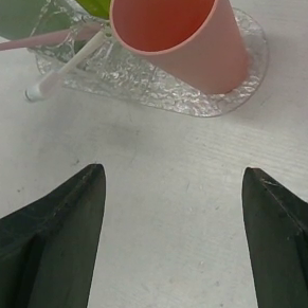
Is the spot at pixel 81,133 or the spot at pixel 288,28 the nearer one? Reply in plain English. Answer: The spot at pixel 288,28 is in front.
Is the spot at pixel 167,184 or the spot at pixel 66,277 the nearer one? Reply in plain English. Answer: The spot at pixel 66,277 is in front.
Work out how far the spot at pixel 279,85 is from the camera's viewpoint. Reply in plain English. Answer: Around 0.372 m.
